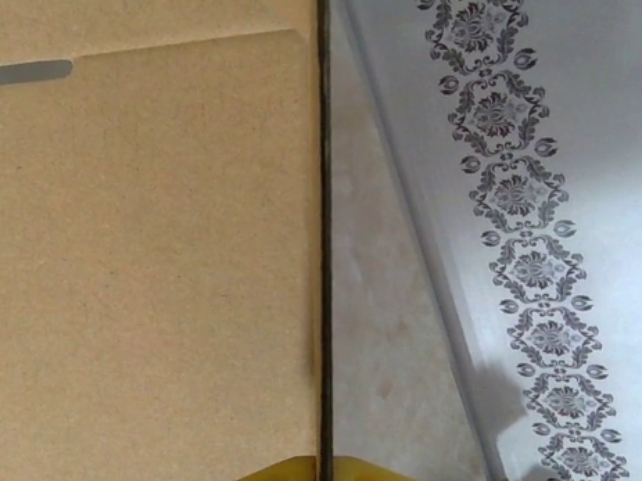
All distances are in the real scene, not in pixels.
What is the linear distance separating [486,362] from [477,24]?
27.0 cm

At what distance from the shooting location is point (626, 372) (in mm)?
397

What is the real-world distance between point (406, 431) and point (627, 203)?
0.215 meters

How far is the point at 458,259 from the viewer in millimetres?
445

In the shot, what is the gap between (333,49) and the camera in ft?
1.232

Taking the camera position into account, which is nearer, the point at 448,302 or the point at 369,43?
the point at 369,43

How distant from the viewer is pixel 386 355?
378 millimetres

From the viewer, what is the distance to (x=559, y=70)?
351mm

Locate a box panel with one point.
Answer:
(99, 286)

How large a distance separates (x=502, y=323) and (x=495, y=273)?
1.78 inches

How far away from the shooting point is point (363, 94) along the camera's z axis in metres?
0.395

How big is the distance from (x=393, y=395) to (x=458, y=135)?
19.5cm

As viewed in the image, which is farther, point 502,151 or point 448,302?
point 448,302

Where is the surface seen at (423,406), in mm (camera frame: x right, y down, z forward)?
(78, 126, 406)

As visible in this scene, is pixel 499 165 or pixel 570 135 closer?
pixel 570 135

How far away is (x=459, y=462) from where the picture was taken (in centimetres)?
43.6

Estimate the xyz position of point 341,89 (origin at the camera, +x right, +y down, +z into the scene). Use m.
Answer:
(0.014, -0.101, 0.375)

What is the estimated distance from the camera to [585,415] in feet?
1.410
